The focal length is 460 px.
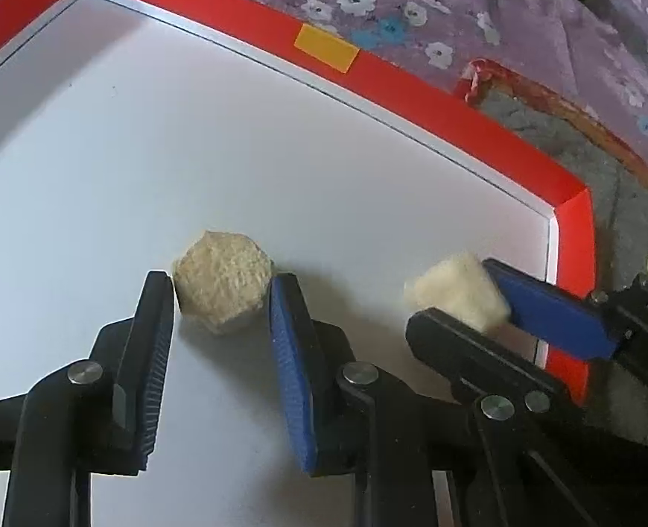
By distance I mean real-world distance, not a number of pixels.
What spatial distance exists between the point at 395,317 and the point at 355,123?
8.2 centimetres

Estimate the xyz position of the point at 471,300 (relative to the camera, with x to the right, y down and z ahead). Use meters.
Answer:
(0.045, 0.012, 0.135)

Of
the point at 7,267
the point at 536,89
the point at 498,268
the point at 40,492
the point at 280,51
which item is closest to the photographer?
the point at 40,492

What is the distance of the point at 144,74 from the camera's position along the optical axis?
0.160 metres

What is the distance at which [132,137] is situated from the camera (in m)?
0.149

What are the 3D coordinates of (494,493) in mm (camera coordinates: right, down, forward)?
(29, 37, 63)

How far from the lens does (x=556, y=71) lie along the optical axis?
0.273 meters

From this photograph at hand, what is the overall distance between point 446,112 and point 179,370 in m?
0.139

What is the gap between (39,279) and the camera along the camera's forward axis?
0.397 feet

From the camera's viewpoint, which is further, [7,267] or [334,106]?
[334,106]

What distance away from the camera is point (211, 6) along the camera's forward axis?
0.165 metres

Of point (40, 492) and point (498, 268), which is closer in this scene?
point (40, 492)

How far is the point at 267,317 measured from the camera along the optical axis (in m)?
0.138

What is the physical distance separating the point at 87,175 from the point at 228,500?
11.4 cm

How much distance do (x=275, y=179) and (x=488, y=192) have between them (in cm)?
9.8

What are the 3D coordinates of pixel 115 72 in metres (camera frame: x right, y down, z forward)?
(-0.081, -0.075, 0.156)

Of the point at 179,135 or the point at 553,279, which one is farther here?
the point at 553,279

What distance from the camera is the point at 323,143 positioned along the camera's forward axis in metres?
0.175

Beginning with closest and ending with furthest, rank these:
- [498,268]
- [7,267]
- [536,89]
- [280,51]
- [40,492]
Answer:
[40,492], [7,267], [498,268], [280,51], [536,89]

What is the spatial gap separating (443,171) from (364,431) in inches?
5.46

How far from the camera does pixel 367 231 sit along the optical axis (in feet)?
0.544

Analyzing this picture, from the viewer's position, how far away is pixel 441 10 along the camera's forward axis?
0.250m

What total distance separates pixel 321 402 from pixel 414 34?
0.219 metres
